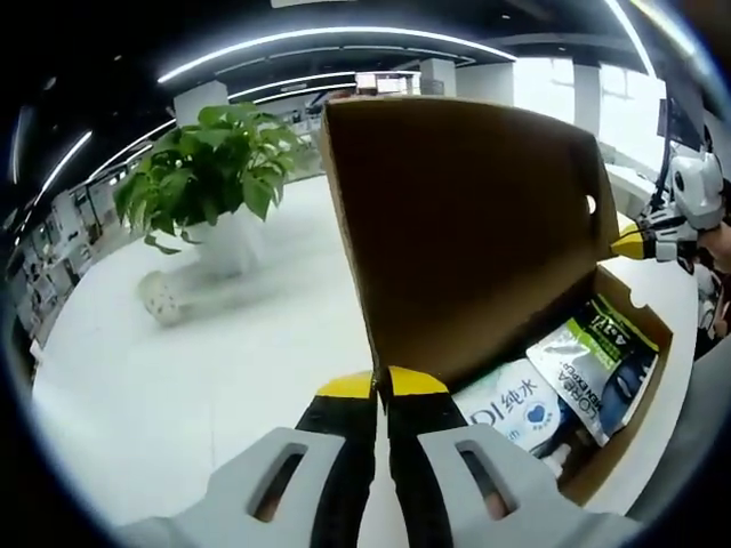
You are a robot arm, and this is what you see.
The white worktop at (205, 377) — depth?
Approx. 23.1 centimetres

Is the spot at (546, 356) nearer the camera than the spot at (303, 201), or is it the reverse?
The spot at (546, 356)

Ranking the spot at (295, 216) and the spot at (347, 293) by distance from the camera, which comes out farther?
The spot at (295, 216)

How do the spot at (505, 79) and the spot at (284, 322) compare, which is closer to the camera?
The spot at (284, 322)

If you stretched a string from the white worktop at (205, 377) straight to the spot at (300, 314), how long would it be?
Approx. 16.6 centimetres

